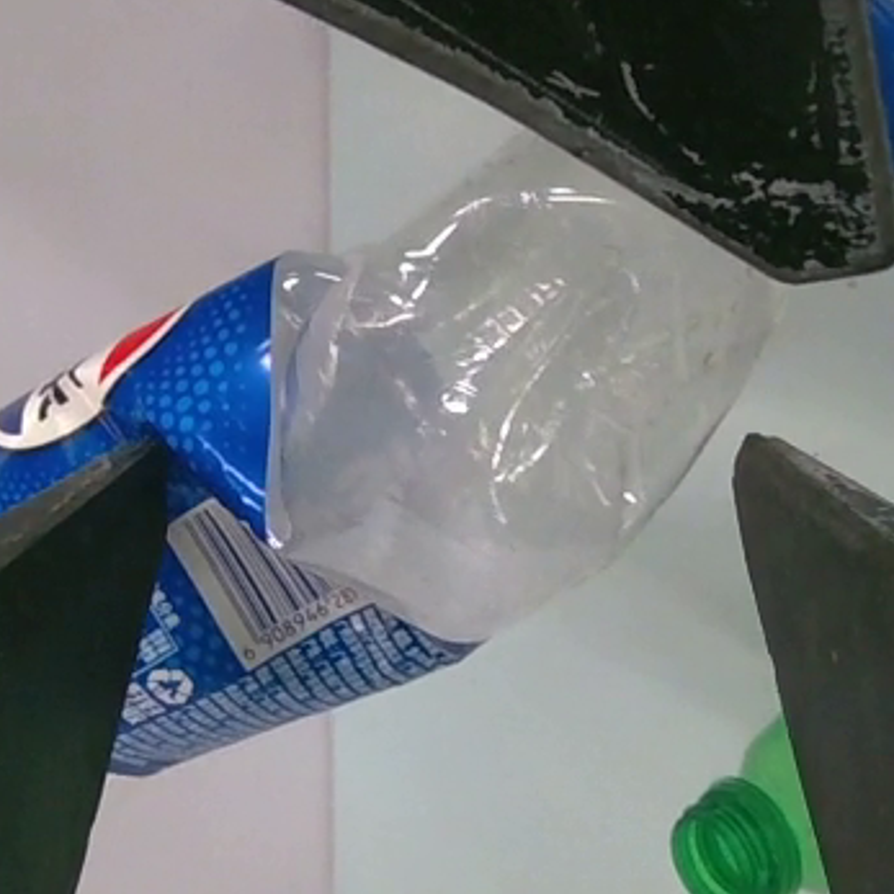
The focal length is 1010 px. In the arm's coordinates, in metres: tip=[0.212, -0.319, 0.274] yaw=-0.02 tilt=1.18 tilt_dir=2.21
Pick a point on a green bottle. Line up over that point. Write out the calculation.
Green bottle: pixel (745, 838)
Spot straight below the gripper: (452, 449)
Offset right in the picture ≈ -0.043 m (as if seen from straight overhead; perspective puts the point's pixel right of the landing spot)
Offset up in the picture ≈ -0.119 m
Picture right, in the arm's axes = (cos(yaw), sin(yaw)) = (cos(-0.02), sin(-0.02)) = (1.000, -0.020)
Picture up, in the arm's axes = (-sin(yaw), cos(yaw)) = (0.020, 1.000)
Move = offset right × picture right + offset up × picture up = -0.043 × (1.000, -0.020) + (-0.119) × (0.020, 1.000) = (-0.045, -0.118) m
Goal = tip + move = (0.212, -0.319) + (-0.045, -0.118) = (0.167, -0.437) m
Distance to move = √((-0.045)² + (-0.118)²) = 0.126 m
Already lined up (within 0.02 m)? 0.126 ≥ 0.02, so no
